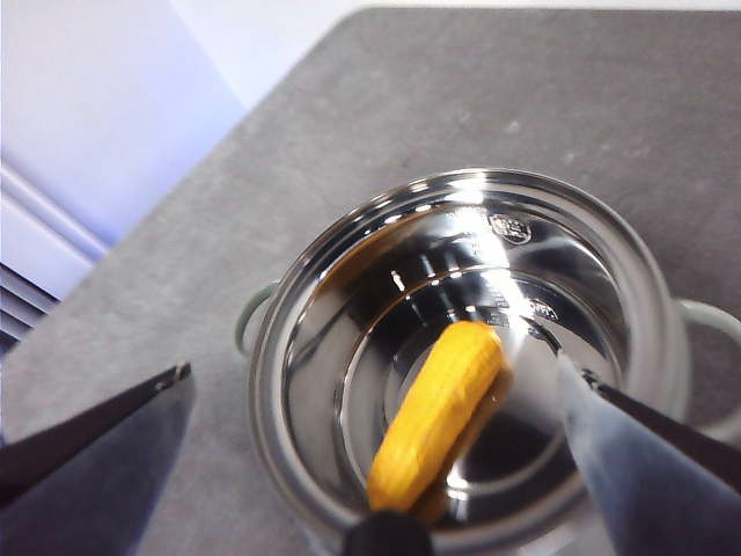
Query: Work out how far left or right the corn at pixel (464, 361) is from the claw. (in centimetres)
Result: 5.3 to the right
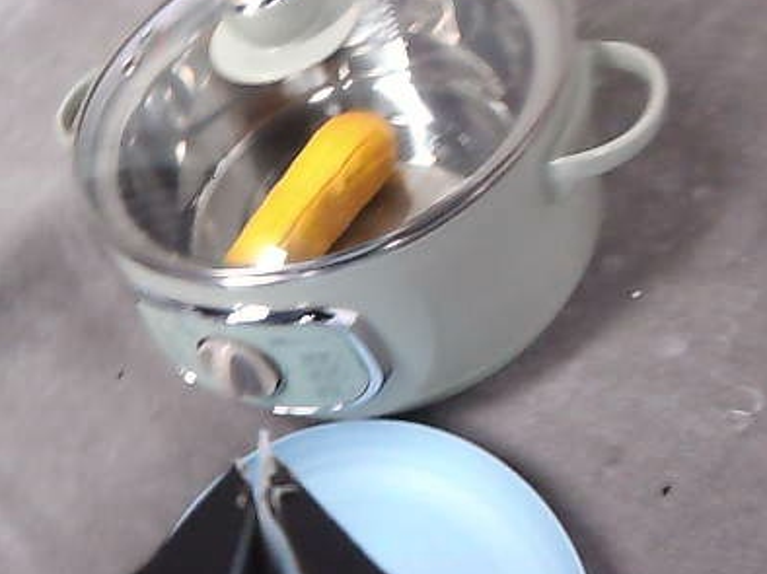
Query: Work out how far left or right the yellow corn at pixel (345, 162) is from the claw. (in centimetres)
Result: 4.5 to the right
